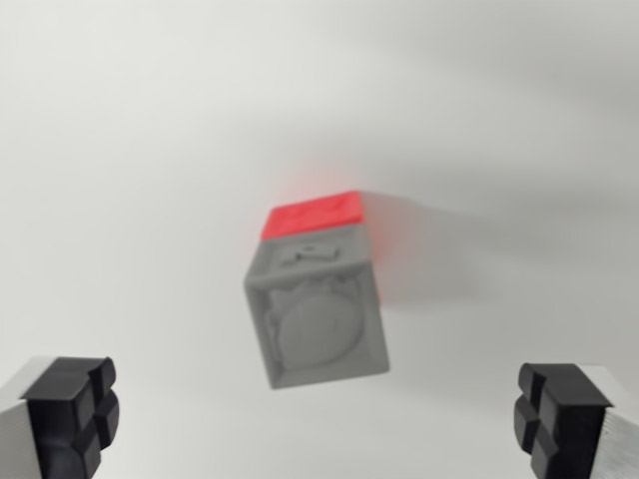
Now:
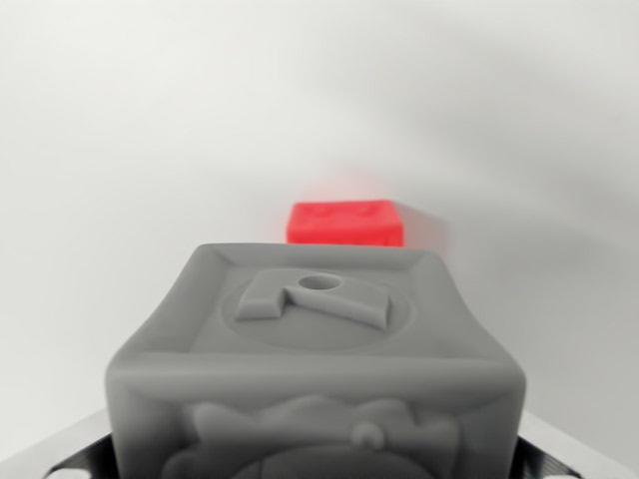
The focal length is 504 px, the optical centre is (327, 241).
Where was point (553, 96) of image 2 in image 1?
[487, 67]
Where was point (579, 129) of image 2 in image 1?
[518, 92]
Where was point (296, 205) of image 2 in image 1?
[273, 209]
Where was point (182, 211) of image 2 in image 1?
[177, 232]
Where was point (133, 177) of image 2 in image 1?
[129, 210]
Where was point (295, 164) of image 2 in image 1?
[266, 173]
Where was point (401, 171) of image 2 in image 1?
[363, 161]
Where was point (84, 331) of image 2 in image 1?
[116, 350]
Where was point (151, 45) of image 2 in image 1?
[120, 93]
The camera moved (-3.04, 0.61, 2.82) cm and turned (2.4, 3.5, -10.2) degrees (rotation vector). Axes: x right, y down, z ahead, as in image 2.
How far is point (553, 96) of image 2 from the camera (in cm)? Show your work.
Match in image 1: (487, 67)
Lens distortion: small
With the camera's turn undone = (487, 67) rotated by (-2.4, -3.5, 10.2) degrees = (478, 120)
Shift in x = 478 − 553 = -75 px
Pixels from centre = 478 − 327 = 151 px
Depth = (focal length × move right − pixels from centre × move ahead) / shift = (504 × (-3.04) − 151 × 2.82) / (-75) = (-1532.16 − 425.82) / (-75) = -1957.98 / (-75) = 26.1 cm
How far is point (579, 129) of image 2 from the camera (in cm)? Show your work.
Match in image 1: (518, 92)
Lens distortion: small
With the camera's turn undone = (518, 92) rotated by (-2.4, -3.5, 10.2) degrees = (503, 150)
Shift in x = 503 − 579 = -76 px
Pixels from centre = 503 − 327 = 176 px
Depth = (focal length × move right − pixels from centre × move ahead) / shift = (504 × (-3.04) − 176 × 2.82) / (-76) = (-1532.16 − 496.32) / (-76) = -2028.48 / (-76) = 26.7 cm
